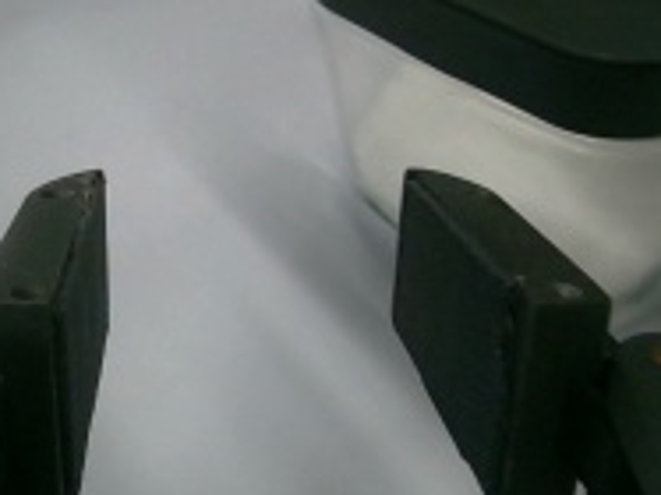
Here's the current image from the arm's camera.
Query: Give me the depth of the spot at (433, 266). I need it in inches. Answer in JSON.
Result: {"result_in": 3.7}
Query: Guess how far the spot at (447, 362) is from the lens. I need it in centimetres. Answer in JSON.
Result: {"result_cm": 9.1}
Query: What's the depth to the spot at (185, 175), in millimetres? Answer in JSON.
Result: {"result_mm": 197}
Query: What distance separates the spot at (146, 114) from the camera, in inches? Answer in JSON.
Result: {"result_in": 8.3}
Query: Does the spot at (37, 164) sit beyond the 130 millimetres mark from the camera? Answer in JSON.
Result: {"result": true}
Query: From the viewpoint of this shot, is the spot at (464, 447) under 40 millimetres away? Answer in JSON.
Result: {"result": false}
